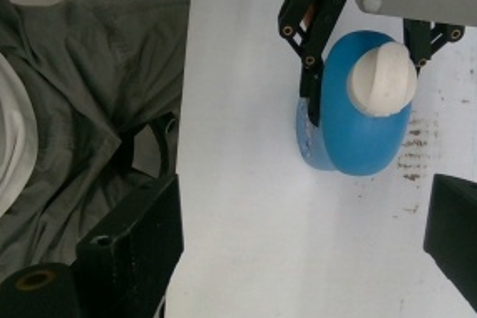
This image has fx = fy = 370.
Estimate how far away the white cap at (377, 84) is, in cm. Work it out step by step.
True size ≈ 3.4 cm
Endpoints: (350, 98), (414, 66)
Apparent size = √((414 - 350)² + (98 - 66)²) = 72 px
Depth = focal length · true size / apparent size = 370 · 3.4 / 72 = 17.5 cm
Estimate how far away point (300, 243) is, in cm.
36.5
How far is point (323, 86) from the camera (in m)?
0.21
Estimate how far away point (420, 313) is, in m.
0.36
